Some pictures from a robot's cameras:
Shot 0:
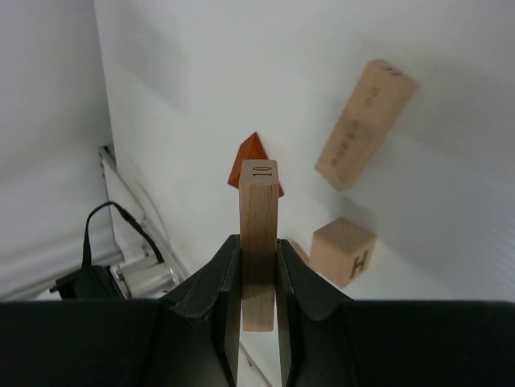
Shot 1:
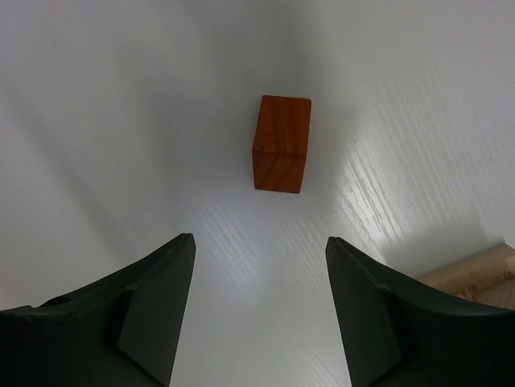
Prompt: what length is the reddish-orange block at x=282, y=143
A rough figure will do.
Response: about 2 inches

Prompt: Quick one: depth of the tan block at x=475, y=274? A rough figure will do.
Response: about 8 inches

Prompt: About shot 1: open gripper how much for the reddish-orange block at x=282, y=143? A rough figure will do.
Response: about 1 inch

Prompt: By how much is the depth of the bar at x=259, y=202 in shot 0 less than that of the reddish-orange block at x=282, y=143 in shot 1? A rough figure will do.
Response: 2 inches

